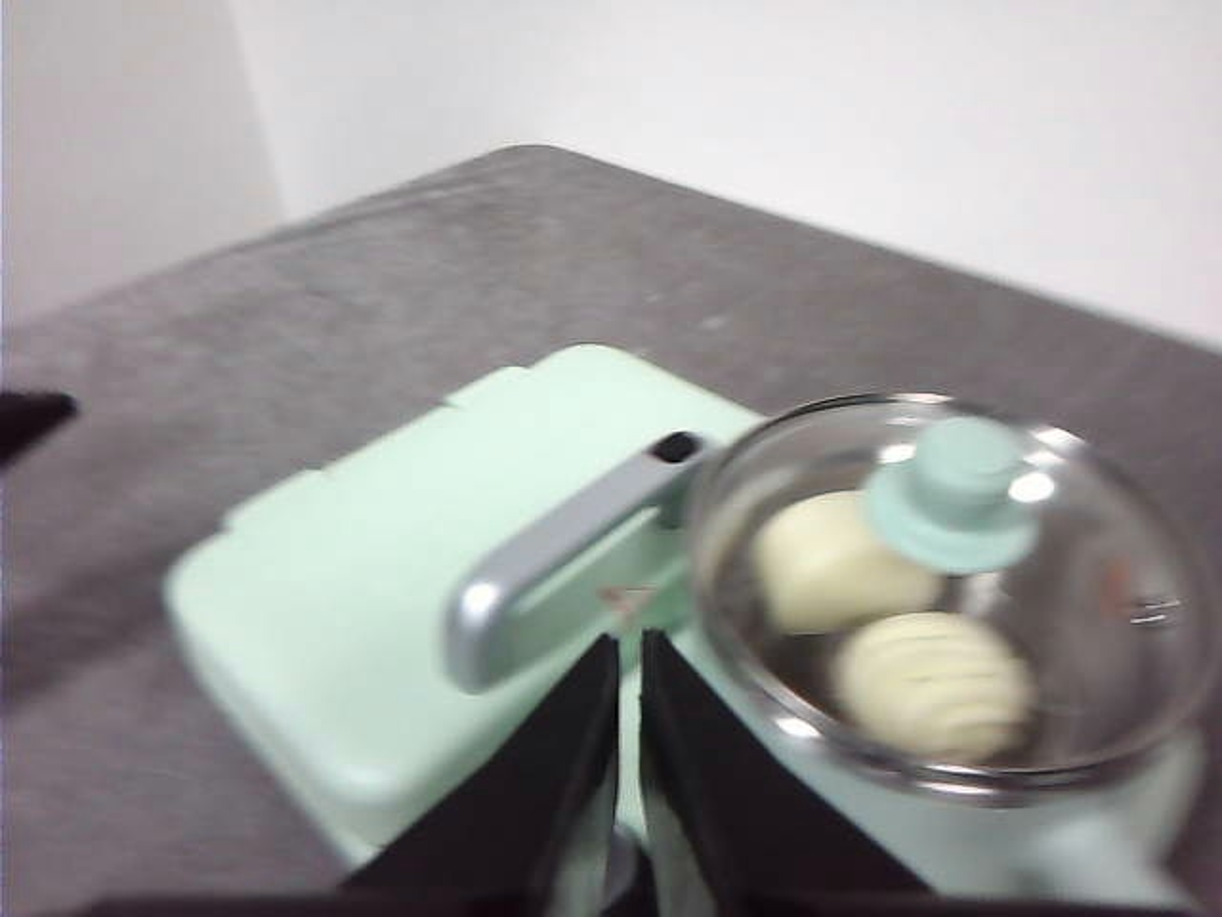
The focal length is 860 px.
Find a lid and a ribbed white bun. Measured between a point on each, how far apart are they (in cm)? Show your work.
Lid: pixel (1070, 633), depth: about 28.8 cm
Ribbed white bun: pixel (936, 684), depth: about 26.2 cm
Offset across the image: about 5.4 cm
Depth offset = 28.8 - 26.2 = 2.6 cm
Distance = sqrt(offset across the image^2 + depth offset^2) = sqrt(5.4^2 + 2.6^2) = 6.0 cm
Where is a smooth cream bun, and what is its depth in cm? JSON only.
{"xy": [825, 562], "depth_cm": 30.3}
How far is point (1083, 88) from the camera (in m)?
0.604
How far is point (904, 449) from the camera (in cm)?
33.0
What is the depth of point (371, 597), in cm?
33.9
